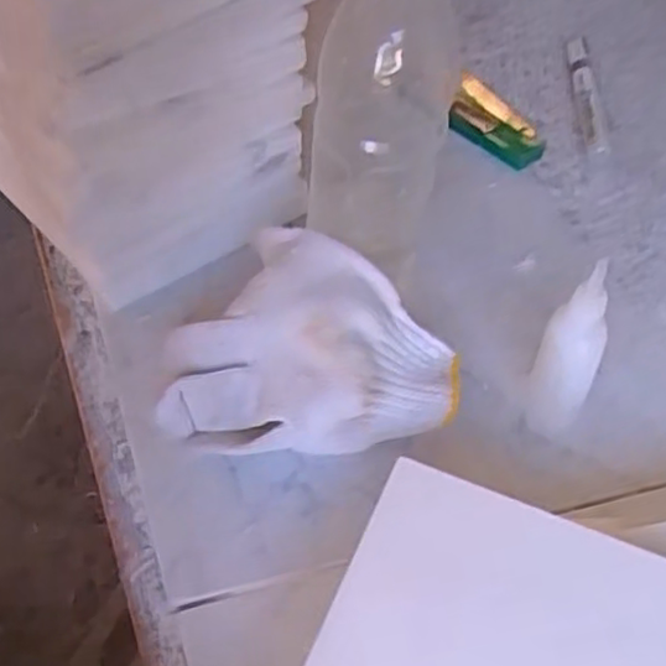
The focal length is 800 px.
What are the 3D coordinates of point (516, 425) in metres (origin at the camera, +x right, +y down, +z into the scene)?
(0.092, 0.052, 0.437)

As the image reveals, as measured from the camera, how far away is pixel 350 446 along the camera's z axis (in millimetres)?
408

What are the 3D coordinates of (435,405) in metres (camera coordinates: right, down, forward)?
(0.047, 0.039, 0.408)

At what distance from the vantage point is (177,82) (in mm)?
426

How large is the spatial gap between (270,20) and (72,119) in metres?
0.12

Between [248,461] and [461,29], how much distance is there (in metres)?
0.46

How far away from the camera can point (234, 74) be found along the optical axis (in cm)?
44.6

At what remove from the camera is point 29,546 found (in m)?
1.21

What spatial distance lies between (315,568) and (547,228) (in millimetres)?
288

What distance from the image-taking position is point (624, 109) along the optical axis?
2.139ft

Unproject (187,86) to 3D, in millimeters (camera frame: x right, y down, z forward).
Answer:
(-80, -126, 432)

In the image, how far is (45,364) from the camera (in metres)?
1.42

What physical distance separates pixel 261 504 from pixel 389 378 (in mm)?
88

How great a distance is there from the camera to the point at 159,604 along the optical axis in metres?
0.36

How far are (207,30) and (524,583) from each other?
30.1 cm

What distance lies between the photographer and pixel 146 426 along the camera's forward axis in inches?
15.64

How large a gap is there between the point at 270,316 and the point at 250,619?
145mm

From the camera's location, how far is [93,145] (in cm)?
41.4
